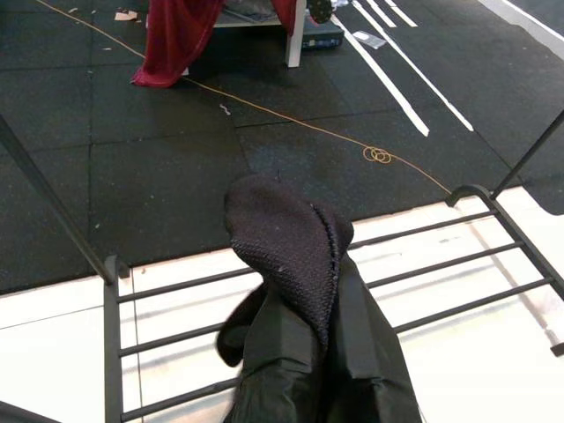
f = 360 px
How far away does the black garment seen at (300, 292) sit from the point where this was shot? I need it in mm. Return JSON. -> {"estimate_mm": 69}
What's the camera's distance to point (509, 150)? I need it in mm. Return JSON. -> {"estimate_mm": 1254}
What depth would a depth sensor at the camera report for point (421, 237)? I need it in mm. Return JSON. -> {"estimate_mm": 989}
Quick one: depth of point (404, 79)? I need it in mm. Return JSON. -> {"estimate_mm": 1444}
